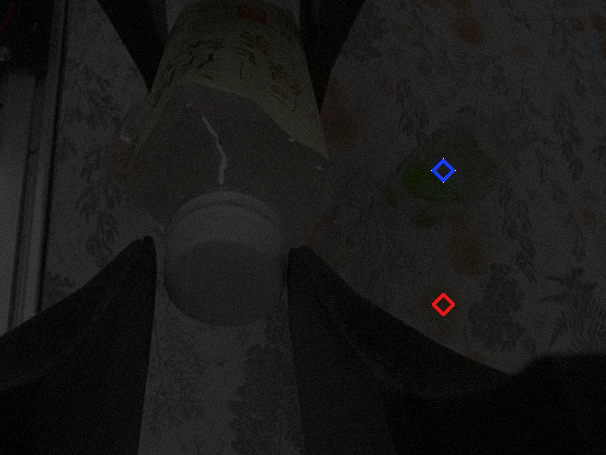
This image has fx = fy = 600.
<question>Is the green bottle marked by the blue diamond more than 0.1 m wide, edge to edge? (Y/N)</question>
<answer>N.</answer>
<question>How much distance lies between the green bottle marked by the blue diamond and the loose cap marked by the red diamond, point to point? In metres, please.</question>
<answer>Roughly 0.142 m.</answer>
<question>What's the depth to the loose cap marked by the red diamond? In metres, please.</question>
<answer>Roughly 0.541 m.</answer>
